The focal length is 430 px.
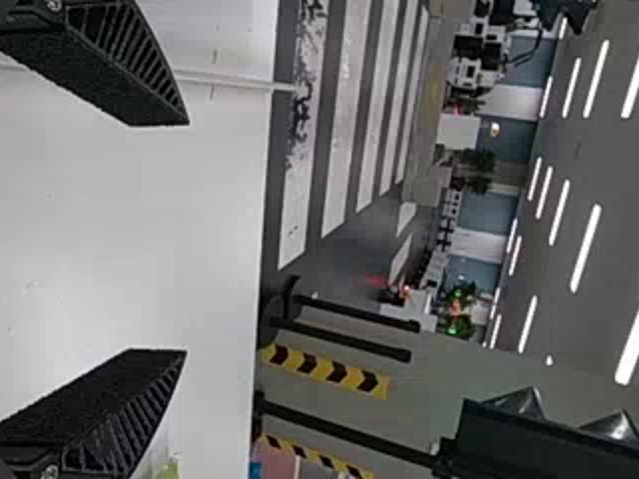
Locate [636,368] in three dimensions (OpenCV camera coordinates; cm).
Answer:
(268.3, 109.4, 350.9)

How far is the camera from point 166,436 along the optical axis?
1.772 feet

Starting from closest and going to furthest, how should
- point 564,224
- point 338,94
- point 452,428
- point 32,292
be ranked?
point 32,292 < point 452,428 < point 338,94 < point 564,224

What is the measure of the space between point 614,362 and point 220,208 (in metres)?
4.713

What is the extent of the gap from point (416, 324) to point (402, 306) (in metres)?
4.358

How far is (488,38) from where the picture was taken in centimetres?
856.2

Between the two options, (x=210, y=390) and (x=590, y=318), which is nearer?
(x=210, y=390)

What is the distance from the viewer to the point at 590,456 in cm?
148.3

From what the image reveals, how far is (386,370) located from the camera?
2.651m

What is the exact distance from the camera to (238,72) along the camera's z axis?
518 mm

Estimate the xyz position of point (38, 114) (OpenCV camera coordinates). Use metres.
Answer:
(-0.192, -0.086, 0.305)

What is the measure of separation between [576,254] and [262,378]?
5.413 meters

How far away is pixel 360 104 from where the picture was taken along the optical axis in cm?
356.7

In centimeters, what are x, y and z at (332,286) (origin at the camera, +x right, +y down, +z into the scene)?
(12.3, 42.4, 393.2)

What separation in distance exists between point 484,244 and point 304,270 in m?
12.232

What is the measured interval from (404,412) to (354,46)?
8.199 ft

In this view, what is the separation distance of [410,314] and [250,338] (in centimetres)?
627.3

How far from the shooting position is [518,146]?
1319.6cm

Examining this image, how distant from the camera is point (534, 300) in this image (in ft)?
27.208

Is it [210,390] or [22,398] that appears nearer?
[22,398]

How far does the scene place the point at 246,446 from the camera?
2.559 ft

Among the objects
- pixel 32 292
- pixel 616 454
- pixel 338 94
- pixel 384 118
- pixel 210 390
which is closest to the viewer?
pixel 32 292

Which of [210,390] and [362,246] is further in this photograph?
[362,246]
